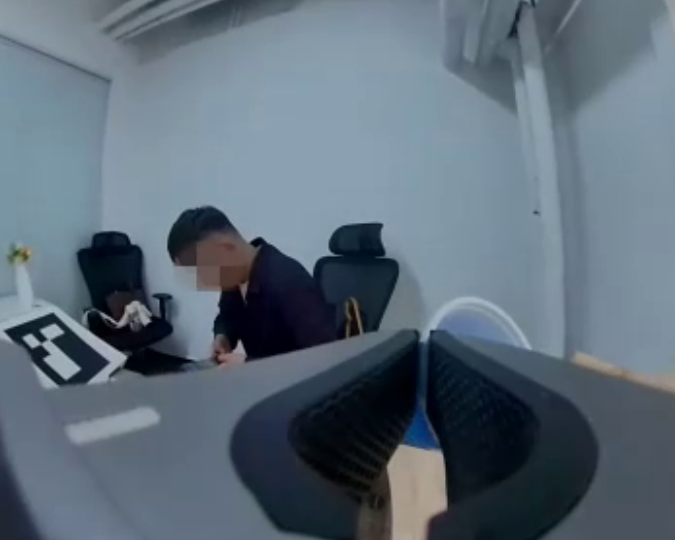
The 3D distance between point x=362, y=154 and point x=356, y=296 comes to 0.83 metres.
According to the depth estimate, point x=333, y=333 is 0.96 metres from the camera.
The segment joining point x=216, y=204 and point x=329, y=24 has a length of 1.47 metres.
